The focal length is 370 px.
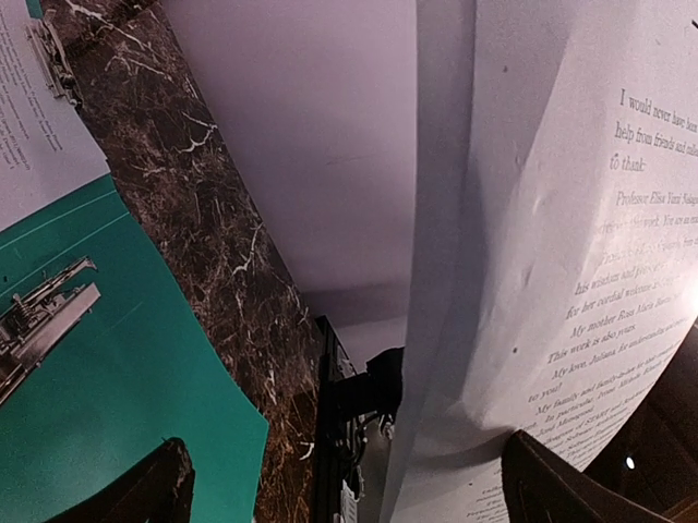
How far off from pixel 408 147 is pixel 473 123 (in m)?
0.605

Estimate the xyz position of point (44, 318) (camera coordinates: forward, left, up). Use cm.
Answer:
(14.8, 15.0, -2.8)

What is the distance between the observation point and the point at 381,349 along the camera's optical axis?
2.517ft

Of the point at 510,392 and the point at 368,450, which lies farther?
the point at 368,450

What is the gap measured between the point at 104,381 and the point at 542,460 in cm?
20.9

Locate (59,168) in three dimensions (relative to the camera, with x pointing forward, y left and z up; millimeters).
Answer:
(191, 182, 62)

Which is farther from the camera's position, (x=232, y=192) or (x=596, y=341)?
(x=232, y=192)

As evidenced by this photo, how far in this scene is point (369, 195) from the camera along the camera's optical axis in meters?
0.655

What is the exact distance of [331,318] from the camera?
739 mm

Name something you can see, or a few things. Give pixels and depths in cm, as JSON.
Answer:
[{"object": "metal clip", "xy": [44, 321], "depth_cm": 14.8}]

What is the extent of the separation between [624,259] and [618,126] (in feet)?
0.113

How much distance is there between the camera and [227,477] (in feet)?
0.793

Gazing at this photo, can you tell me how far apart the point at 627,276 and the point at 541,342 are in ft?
0.111

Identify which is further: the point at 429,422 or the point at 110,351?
the point at 110,351

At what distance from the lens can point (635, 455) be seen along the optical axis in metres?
1.816

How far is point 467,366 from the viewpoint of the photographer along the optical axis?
0.074 meters

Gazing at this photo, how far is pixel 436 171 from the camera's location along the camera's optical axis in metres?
0.061

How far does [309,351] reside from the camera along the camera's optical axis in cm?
56.0
